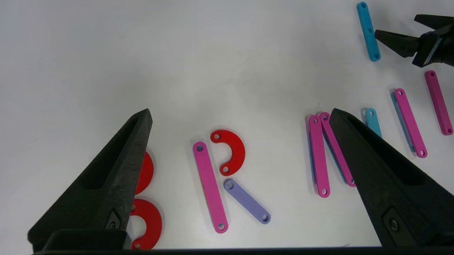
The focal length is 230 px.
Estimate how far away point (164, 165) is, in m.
0.324
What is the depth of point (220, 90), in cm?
35.7
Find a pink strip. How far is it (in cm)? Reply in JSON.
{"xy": [199, 148], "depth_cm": 33.3}
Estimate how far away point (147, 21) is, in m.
0.352
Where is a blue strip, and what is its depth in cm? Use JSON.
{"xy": [366, 34], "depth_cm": 42.1}
